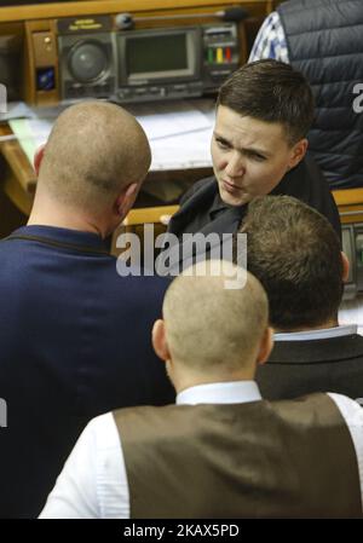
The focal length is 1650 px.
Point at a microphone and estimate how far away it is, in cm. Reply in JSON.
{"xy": [219, 15], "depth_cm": 433.0}
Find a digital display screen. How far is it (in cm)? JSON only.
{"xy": [156, 53], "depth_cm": 433.2}
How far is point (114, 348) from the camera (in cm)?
273.2
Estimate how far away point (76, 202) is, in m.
2.750
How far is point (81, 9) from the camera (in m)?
4.234
